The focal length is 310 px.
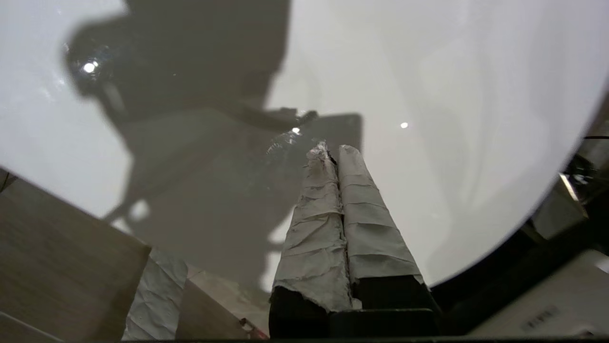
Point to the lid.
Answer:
(452, 95)

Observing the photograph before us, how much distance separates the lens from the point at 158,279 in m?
0.553

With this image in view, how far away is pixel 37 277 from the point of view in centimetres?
46.4

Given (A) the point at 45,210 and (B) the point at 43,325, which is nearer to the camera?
(B) the point at 43,325

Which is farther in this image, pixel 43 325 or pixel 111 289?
pixel 111 289

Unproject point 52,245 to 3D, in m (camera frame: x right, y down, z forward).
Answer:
(-0.436, 0.117, 0.520)

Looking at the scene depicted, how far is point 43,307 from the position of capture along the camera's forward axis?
44.7 centimetres

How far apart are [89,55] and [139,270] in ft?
2.149

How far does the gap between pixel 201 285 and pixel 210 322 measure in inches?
4.50

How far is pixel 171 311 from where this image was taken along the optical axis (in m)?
0.535

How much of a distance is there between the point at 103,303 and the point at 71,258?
98 mm

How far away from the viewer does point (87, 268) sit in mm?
557

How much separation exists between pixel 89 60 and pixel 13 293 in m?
0.467

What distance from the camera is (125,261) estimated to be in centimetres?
65.8

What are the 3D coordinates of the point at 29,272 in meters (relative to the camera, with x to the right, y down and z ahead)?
(-0.420, 0.146, 0.459)

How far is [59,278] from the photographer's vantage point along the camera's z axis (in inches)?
19.46

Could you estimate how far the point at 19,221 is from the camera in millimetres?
491
